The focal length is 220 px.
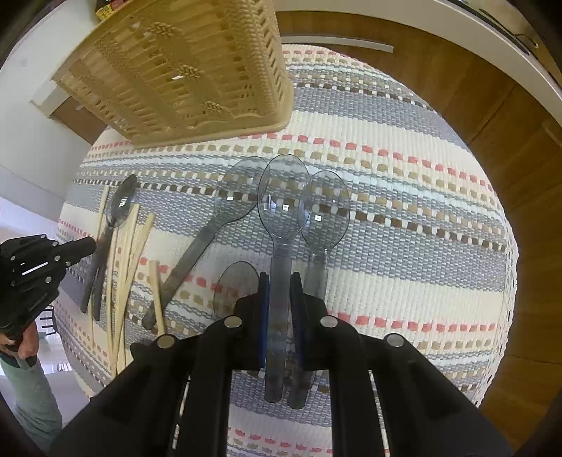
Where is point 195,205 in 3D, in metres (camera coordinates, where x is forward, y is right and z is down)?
(0.175, -0.073, -0.020)

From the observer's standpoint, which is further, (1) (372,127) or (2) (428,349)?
(1) (372,127)

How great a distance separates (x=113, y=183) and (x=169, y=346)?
24.0 centimetres

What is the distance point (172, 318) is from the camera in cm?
16.0

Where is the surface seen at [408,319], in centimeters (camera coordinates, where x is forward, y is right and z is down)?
(13.0, 9.6, 6.8)

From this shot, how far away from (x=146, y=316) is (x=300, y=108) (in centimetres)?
24.1

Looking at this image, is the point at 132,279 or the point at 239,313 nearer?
the point at 239,313

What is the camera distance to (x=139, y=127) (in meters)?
0.163

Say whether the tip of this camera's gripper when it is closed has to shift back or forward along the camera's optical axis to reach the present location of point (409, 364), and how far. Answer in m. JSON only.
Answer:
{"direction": "back", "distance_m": 0.076}

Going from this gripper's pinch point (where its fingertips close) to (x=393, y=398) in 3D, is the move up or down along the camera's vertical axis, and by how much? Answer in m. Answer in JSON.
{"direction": "down", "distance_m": 0.018}

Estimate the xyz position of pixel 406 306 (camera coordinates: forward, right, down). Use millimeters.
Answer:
(132, 94, 58)

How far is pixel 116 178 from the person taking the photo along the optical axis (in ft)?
0.671

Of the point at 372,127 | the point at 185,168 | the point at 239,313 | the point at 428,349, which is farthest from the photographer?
the point at 185,168

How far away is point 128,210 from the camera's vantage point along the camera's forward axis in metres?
0.190

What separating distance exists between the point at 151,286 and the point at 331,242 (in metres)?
0.163

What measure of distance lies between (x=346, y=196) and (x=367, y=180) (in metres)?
0.022

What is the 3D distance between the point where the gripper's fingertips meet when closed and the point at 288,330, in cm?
3.6

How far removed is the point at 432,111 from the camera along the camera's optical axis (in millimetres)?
153

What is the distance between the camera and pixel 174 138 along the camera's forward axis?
184 mm

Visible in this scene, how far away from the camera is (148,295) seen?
0.168 metres

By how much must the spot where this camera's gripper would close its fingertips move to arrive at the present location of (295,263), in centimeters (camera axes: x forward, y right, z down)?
(2.2, 0.9, -1.2)

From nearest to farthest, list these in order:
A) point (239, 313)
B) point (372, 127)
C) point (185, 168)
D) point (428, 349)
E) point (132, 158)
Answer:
point (239, 313)
point (428, 349)
point (372, 127)
point (185, 168)
point (132, 158)

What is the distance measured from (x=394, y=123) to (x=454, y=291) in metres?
0.153

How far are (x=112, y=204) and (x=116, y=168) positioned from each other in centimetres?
5.0

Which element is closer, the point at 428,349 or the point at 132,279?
the point at 428,349

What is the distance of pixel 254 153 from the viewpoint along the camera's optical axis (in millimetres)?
174

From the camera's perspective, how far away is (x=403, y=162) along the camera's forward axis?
0.151 meters
